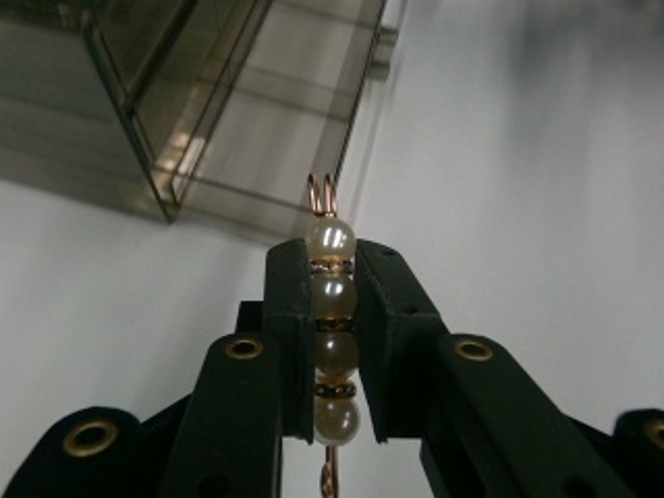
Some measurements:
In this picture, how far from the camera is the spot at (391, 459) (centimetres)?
Estimated at 17.4 centimetres.
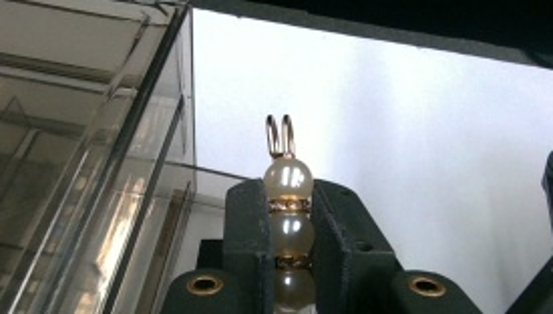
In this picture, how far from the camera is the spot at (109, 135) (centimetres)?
Estimated at 10.0 centimetres.
